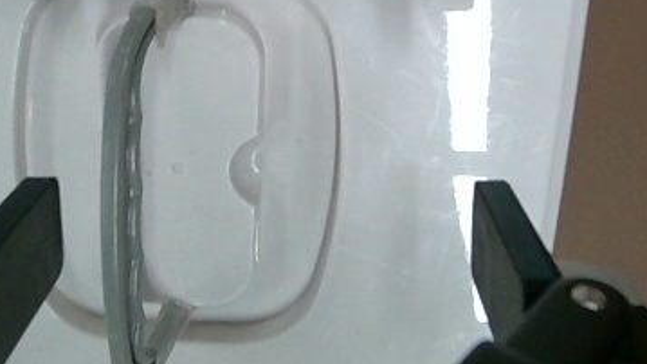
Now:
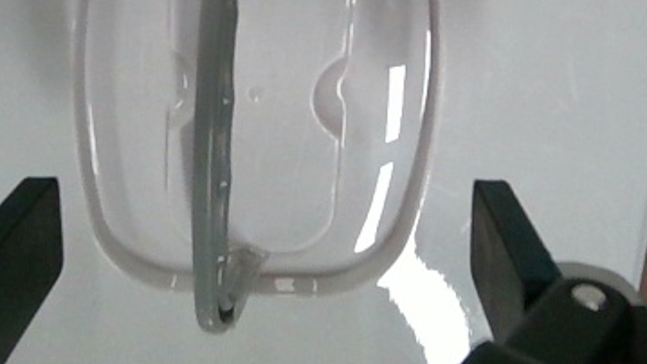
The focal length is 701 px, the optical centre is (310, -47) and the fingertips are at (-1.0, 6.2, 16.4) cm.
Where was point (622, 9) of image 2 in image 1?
[509, 94]
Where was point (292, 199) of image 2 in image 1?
[214, 259]
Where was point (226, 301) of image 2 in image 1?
[144, 356]
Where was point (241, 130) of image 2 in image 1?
[164, 200]
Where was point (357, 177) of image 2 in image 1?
[274, 239]
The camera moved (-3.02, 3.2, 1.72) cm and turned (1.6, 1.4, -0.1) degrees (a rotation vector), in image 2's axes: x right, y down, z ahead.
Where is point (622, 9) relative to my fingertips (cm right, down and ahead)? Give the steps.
In image 1: (509, 94)
Lens distortion: small
Corrected for the turn = (509, 94) rotated by (-1.6, -1.4, 0.1) degrees = (491, 114)
Parallax in x = 491 - 622 = -131 px
Pixels from centre = 491 - 310 = 181 px
Depth = (focal length * move right - pixels from centre * move ahead) / parallax = (701 * (-3.02) - 181 * 1.72) / (-131) = (-2117.02 - 311.32) / (-131) = -2428.34 / (-131) = 18.5 cm
Right of the camera = (x - centre x) * depth / focal length = (622 - 310) * 18.5 / 701 = 8.2 cm
Down from the camera = (y - centre y) * depth / focal length = (9 - (-47)) * 18.5 / 701 = 1.5 cm
Offset = (right, down, depth) - fingertips = (8.2, 1.5, 18.5) - (-1.0, 6.2, 16.4) = (9.2, -4.7, 2.1) cm
Between the fingers? no
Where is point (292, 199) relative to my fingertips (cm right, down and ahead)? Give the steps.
In image 1: (214, 259)
Lens distortion: small
Corrected for the turn = (214, 259) rotated by (-1.6, -1.4, 0.1) degrees = (195, 284)
Parallax in x = 195 - 292 = -97 px
Pixels from centre = 195 - 310 = -115 px
Depth = (focal length * move right - pixels from centre * move ahead) / parallax = (701 * (-3.02) - (-115) * 1.72) / (-97) = (-2117.02 - (-197.8)) / (-97) = -1919.22 / (-97) = 19.8 cm
Right of the camera = (x - centre x) * depth / focal length = (292 - 310) * 19.8 / 701 = -0.5 cm
Down from the camera = (y - centre y) * depth / focal length = (199 - (-47)) * 19.8 / 701 = 6.9 cm
Offset = (right, down, depth) - fingertips = (-0.5, 6.9, 19.8) - (-1.0, 6.2, 16.4) = (0.5, 0.7, 3.4) cm
Between the fingers? no
